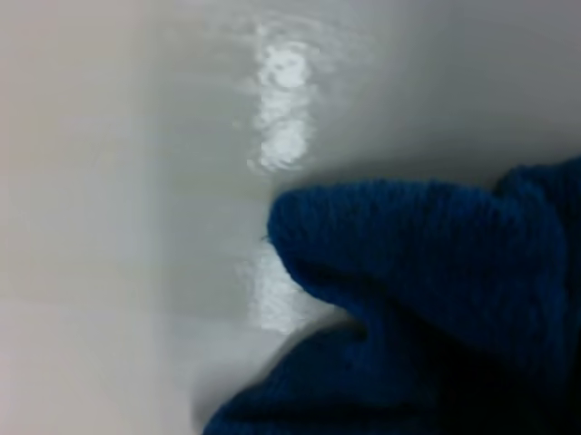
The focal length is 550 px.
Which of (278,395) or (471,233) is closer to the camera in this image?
(471,233)

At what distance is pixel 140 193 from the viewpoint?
0.394ft

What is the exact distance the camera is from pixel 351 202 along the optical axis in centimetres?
11.6

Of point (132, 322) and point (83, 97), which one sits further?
point (132, 322)

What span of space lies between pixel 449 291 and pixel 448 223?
1.5 cm

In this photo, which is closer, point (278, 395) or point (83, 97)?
point (83, 97)

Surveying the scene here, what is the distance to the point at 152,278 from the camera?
0.129m

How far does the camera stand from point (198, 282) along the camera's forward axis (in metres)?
0.129

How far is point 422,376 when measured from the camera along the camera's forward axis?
4.87 inches

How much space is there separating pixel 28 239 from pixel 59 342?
1.10 inches

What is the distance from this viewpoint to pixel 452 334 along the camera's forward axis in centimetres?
11.8

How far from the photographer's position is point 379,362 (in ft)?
0.412

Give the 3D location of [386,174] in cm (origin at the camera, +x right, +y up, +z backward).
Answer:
(2.1, 1.0, -11.8)

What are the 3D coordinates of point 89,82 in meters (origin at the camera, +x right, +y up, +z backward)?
(-0.039, 0.028, -0.111)

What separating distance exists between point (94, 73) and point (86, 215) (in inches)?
1.22

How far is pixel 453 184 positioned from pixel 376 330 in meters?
0.037

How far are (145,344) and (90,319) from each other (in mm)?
15

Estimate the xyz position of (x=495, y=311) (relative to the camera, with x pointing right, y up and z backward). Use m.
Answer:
(0.042, -0.018, -0.112)

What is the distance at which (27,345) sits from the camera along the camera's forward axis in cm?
13.6

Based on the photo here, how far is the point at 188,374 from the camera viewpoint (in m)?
0.140
